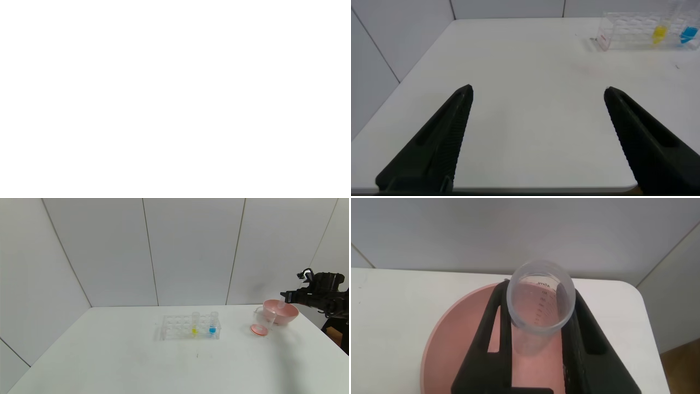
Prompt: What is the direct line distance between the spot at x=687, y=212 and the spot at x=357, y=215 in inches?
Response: 13.5 in

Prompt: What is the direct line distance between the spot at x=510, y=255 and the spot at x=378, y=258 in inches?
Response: 7.3 in

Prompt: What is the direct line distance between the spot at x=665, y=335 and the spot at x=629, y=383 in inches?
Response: 25.5 in

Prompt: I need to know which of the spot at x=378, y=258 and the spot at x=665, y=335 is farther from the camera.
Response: The spot at x=665, y=335

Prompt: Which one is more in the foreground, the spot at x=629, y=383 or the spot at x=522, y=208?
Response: The spot at x=629, y=383

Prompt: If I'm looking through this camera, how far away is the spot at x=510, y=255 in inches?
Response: 10.4 in

